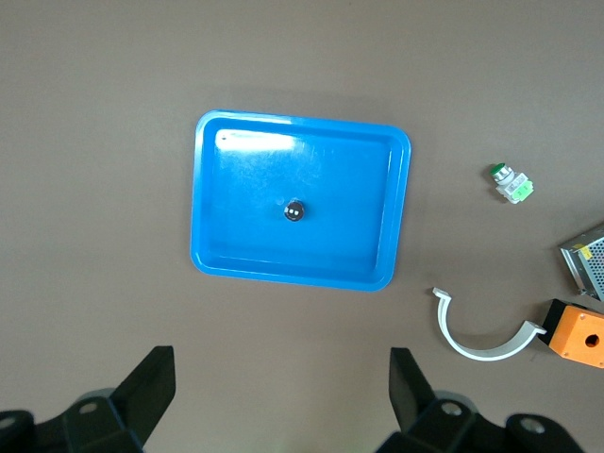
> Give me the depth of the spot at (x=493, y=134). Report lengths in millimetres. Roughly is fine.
576
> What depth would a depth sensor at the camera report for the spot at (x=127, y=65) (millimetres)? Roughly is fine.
578
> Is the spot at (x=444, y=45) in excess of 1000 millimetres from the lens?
No.
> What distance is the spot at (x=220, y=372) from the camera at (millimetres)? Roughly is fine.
666
